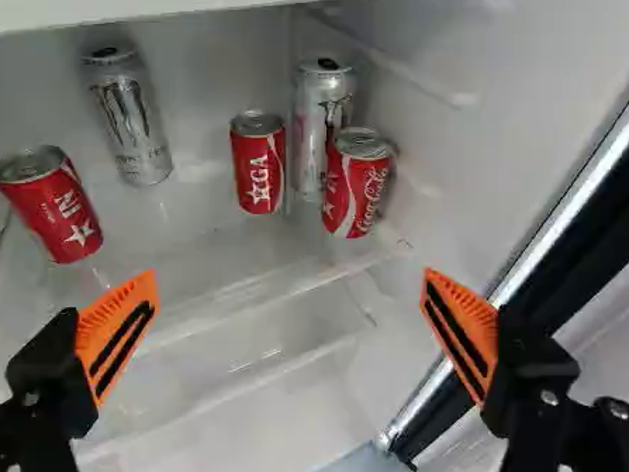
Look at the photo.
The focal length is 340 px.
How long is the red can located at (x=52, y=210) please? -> 10.8 cm.
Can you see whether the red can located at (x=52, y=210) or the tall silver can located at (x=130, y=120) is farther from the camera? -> The tall silver can.
